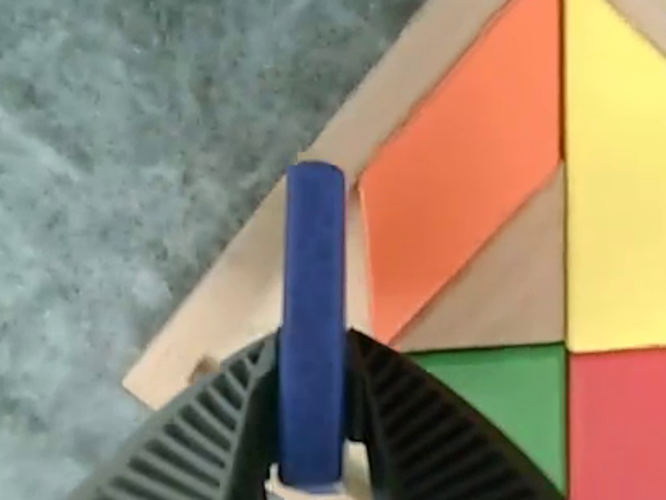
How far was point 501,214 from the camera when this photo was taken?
13.0 centimetres

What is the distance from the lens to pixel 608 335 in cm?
13.6

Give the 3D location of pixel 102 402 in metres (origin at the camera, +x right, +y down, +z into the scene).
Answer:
(-0.047, 0.031, 0.151)

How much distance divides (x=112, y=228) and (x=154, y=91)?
0.089ft

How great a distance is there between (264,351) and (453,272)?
0.04 metres

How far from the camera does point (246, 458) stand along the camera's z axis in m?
0.10

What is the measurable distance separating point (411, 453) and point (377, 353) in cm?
2.4

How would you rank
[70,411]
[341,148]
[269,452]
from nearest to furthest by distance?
[269,452] < [341,148] < [70,411]

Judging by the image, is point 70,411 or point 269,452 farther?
point 70,411

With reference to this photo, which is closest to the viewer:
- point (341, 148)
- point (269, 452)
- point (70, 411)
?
point (269, 452)

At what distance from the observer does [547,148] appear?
12.6 cm

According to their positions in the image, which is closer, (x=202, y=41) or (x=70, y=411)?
(x=202, y=41)

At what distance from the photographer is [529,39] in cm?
12.0

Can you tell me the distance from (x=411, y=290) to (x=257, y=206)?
3.2 centimetres

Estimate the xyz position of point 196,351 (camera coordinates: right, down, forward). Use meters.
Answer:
(-0.027, 0.020, 0.144)

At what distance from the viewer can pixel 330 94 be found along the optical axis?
0.425 ft

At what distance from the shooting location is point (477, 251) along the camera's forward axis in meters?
0.13

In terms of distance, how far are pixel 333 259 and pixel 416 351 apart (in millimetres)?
39

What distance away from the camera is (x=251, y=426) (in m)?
0.10

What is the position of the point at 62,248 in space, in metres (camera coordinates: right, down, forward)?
(-0.051, 0.000, 0.141)

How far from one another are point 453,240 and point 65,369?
0.08m

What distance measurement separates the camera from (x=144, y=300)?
14.4cm
